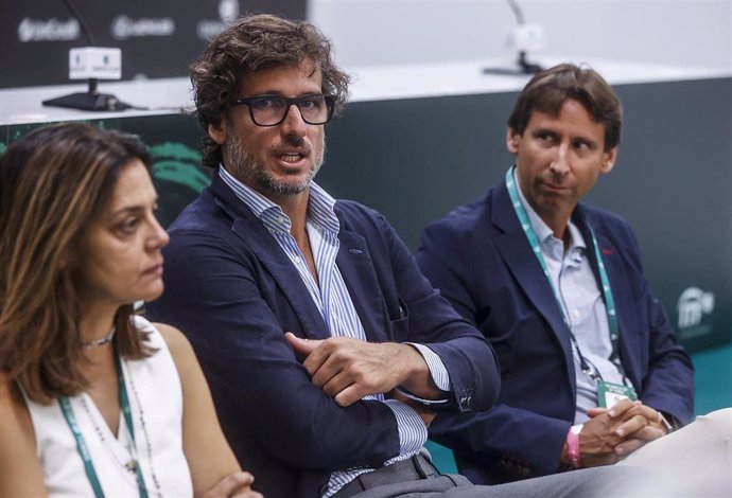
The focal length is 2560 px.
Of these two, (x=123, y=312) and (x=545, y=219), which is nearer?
(x=123, y=312)

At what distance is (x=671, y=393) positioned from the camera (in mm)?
5918

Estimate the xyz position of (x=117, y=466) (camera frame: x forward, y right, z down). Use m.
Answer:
(3.61, -0.35, 0.31)

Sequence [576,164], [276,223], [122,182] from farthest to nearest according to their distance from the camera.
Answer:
[576,164]
[276,223]
[122,182]

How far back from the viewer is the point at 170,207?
571cm

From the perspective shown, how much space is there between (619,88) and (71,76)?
2.59m

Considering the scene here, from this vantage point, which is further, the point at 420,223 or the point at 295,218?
the point at 420,223

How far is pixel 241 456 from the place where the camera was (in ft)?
14.6

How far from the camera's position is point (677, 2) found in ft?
42.9

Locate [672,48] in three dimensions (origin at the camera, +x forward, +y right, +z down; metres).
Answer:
(13.26, 1.58, -1.04)

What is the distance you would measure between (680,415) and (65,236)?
2.60 meters

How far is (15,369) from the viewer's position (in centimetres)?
347

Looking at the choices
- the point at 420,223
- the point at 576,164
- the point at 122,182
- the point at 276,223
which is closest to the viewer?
the point at 122,182

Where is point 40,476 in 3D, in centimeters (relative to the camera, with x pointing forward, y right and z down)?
(344, -44, 31)

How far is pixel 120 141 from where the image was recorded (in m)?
3.69

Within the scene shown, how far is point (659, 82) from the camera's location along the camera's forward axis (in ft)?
28.1

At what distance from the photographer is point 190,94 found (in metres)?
6.55

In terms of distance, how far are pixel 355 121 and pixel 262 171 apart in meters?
2.19

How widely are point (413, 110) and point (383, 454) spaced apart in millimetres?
2865

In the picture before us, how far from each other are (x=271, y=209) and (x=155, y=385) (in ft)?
2.83

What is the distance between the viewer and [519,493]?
4.37 m

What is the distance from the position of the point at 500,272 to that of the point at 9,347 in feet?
7.56
